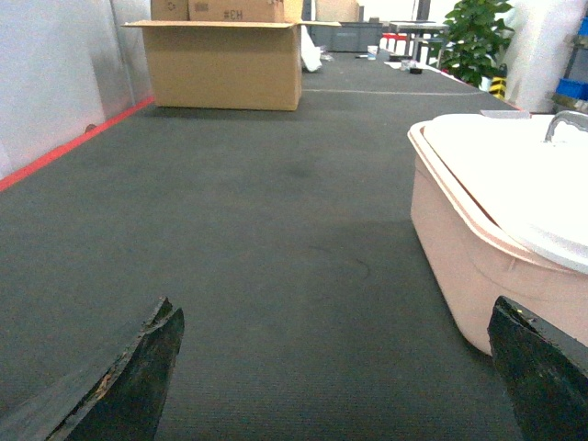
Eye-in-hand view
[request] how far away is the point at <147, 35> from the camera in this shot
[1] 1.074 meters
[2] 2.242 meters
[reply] 1
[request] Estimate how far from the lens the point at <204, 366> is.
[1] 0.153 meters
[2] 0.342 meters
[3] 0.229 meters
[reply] 2
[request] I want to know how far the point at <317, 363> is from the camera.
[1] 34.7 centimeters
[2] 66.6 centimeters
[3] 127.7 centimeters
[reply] 1
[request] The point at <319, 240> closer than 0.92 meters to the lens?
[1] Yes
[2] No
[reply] 1
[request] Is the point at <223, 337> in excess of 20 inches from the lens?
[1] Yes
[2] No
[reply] 2
